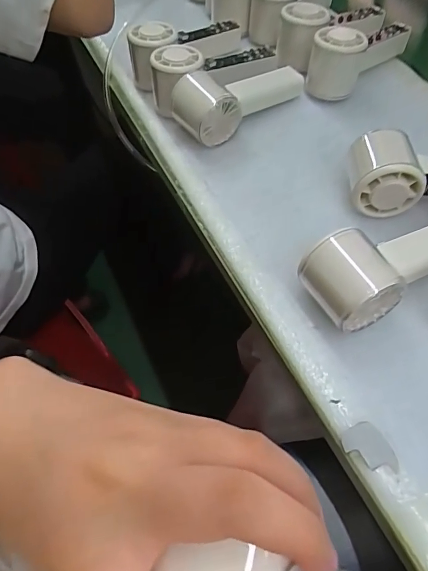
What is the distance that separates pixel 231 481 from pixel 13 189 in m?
1.181

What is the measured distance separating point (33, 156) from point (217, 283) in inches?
24.36

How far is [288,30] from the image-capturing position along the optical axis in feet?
1.621

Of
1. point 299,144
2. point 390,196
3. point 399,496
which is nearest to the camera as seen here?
point 399,496

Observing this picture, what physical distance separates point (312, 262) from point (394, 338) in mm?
84

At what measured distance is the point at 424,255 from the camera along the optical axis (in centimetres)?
31.7

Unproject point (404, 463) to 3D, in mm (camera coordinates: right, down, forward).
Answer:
(120, 112, 263)

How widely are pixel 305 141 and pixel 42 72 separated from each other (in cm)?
79.9

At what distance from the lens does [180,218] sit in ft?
3.908

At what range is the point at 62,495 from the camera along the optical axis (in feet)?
0.424

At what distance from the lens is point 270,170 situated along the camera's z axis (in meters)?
0.433

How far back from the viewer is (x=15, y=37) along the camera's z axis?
1.170 feet

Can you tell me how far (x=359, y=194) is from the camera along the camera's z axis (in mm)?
359

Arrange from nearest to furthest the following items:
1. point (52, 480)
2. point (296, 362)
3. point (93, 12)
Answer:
point (52, 480), point (296, 362), point (93, 12)

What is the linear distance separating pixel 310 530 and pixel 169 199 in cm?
108.1

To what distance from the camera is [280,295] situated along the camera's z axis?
340mm

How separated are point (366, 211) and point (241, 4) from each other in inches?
14.02

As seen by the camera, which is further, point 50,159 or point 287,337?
point 50,159

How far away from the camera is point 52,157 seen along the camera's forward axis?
3.427ft

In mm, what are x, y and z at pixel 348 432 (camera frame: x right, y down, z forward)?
(89, 97, 276)

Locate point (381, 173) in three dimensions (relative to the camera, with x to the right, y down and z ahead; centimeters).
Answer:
(13.6, -9.1, 33.8)

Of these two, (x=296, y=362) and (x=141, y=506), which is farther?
(x=296, y=362)

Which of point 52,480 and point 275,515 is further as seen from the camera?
point 52,480
